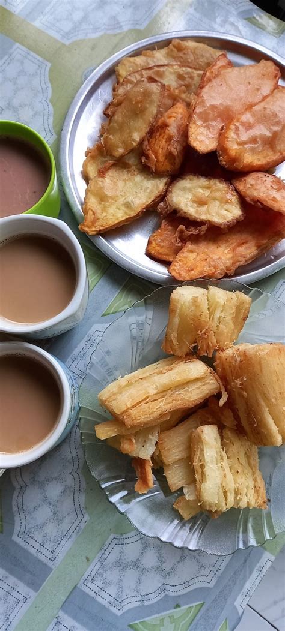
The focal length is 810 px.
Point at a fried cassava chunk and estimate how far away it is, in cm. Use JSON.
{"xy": [159, 390], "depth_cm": 67.9}
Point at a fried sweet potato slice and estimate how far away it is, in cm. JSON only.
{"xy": [169, 57], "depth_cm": 79.8}
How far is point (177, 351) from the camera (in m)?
0.703
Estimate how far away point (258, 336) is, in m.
0.745
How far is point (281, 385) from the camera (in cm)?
66.2
